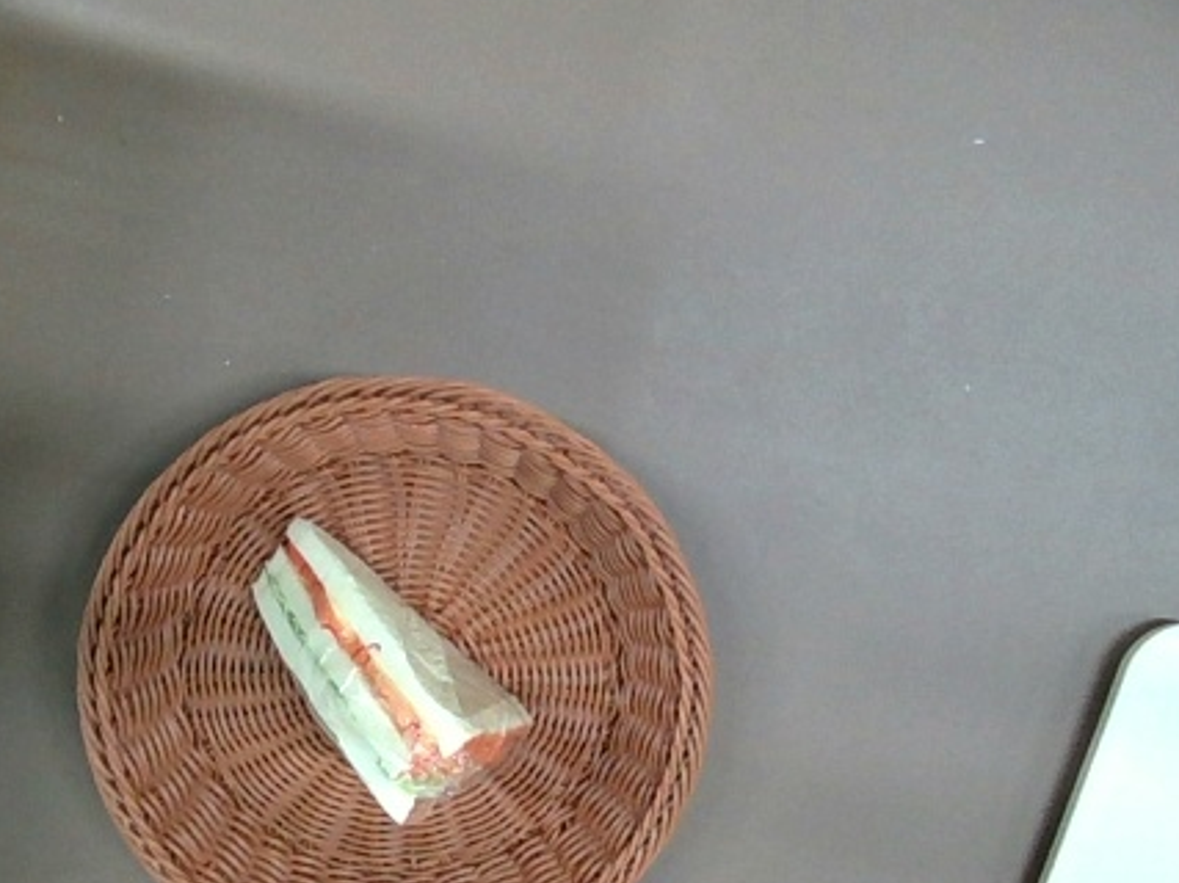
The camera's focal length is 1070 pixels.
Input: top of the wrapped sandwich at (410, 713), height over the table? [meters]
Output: 0.127 metres.
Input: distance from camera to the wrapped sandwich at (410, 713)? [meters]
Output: 0.436 metres.
